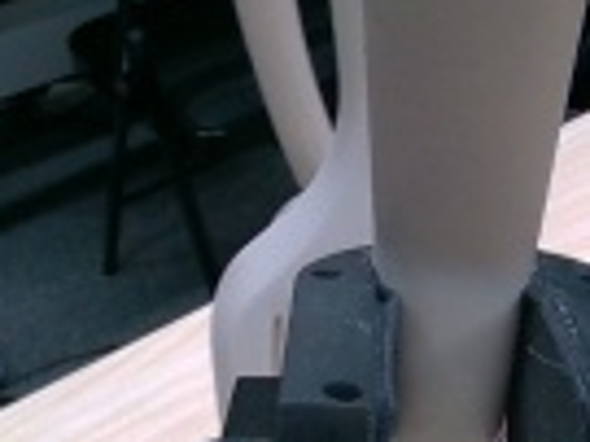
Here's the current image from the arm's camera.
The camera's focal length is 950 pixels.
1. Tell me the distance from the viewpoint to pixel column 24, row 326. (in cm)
About 157.2 centimetres from the camera.
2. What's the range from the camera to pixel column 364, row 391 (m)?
Pixel column 364, row 391 sits about 0.080 metres away.
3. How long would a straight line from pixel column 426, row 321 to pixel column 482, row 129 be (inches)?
Roughly 0.9 inches.
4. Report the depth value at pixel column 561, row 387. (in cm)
Pixel column 561, row 387 sits about 8.5 centimetres away.
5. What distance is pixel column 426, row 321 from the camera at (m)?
It's 0.098 metres away.
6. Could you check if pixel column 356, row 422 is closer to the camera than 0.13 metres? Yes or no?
Yes
